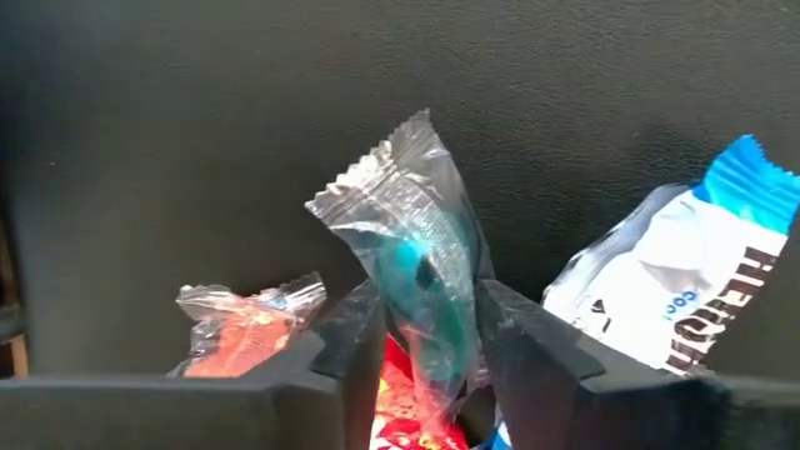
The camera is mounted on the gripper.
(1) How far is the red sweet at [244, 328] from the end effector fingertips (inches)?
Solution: 2.1 in.
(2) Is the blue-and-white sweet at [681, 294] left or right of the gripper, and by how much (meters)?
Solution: Right by 0.046 m.
